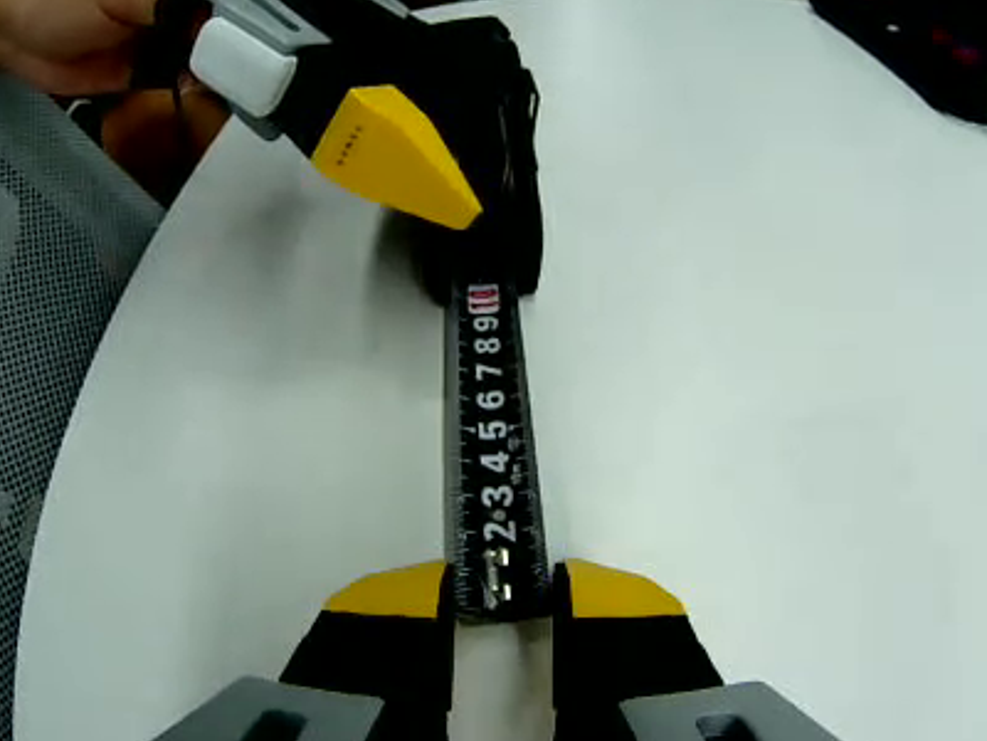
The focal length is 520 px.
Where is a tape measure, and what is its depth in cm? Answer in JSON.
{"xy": [494, 544], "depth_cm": 11.2}
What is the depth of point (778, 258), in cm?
19.5
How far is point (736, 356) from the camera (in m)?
0.17
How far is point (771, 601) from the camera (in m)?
0.12
